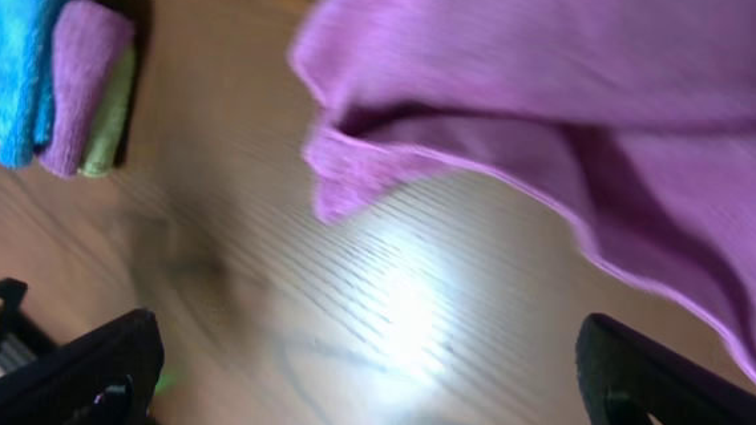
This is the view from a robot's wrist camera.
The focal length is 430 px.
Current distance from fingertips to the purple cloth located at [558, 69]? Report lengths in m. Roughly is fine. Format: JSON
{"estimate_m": 0.14}
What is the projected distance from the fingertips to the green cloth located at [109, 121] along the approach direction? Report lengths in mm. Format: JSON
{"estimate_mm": 252}
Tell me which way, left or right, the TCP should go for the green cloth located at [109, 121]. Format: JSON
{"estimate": "left"}
